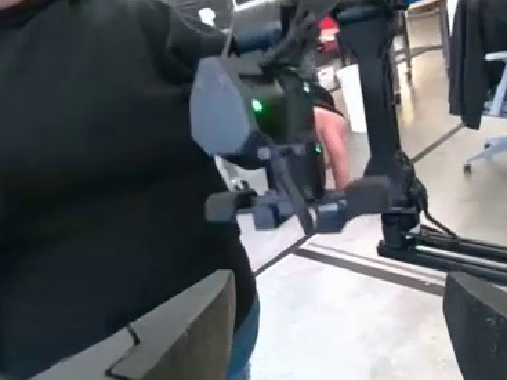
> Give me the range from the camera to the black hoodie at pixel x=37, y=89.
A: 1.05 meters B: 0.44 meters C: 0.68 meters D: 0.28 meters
B: 0.44 meters
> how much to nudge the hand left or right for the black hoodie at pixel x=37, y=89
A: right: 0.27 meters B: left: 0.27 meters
B: left: 0.27 meters
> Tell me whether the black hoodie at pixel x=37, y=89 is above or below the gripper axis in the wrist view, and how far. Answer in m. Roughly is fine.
Up: 0.02 meters
